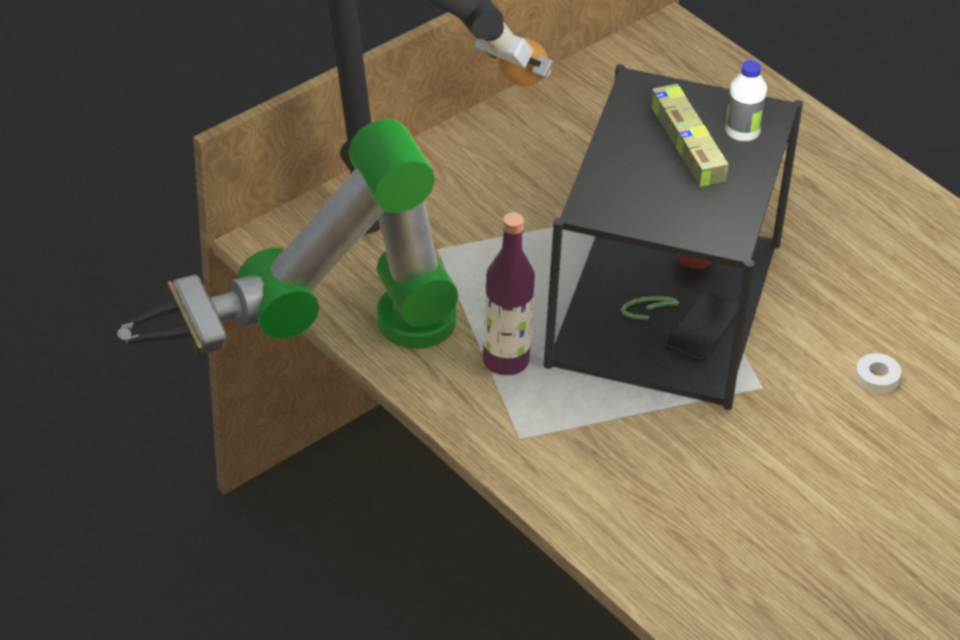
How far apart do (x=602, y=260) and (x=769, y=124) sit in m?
0.385

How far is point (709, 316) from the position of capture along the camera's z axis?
3.893 m

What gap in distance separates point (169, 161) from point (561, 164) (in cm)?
124.2

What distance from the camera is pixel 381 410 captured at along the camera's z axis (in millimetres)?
4628

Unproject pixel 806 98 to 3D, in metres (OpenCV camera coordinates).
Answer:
(0.592, -0.401, 4.342)

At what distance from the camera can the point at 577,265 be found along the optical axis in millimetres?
4003

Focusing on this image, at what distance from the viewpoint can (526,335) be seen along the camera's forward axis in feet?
12.370

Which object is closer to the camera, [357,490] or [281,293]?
[281,293]

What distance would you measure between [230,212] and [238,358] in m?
0.348

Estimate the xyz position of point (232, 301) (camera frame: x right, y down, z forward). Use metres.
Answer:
(-0.383, -0.029, 3.706)

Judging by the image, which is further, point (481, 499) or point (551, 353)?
point (481, 499)

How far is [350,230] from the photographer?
3.659 metres

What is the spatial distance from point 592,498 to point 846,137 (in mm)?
991

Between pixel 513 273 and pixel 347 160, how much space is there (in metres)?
0.439

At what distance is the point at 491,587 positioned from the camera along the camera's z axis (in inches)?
170.24

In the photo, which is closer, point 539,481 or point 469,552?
point 539,481

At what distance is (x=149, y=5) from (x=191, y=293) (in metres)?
1.978

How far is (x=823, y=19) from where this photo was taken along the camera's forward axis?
18.239 ft

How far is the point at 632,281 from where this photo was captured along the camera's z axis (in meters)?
3.959

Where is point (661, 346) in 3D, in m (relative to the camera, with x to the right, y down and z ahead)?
(0.292, 0.043, 3.852)

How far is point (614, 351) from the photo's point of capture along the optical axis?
3.841 m
